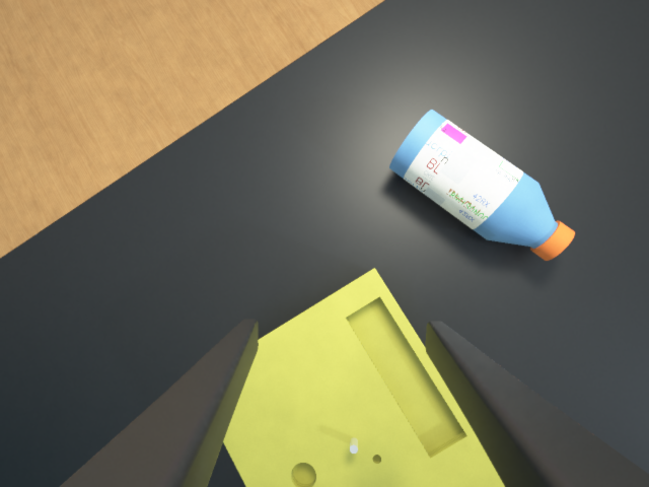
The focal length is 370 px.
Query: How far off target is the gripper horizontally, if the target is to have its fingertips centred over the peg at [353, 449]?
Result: roughly 8.3 cm
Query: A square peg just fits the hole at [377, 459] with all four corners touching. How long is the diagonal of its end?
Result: roughly 0.6 cm
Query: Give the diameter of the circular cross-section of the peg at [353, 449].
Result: roughly 0.5 cm
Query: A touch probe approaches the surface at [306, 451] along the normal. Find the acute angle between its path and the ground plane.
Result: roughly 90°
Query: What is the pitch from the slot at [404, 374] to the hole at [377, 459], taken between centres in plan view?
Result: roughly 5.9 cm
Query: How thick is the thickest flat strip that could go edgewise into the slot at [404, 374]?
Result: roughly 2.9 cm
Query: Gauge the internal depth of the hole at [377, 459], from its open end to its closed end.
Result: roughly 0.3 cm
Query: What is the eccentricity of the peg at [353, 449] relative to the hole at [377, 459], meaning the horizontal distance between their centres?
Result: roughly 1.9 cm
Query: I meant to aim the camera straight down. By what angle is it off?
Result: roughly 9°
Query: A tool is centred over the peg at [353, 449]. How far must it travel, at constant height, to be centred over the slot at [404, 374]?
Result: roughly 5.7 cm
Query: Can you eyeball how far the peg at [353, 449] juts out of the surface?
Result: roughly 1.2 cm
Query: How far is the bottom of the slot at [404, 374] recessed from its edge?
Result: roughly 0.8 cm
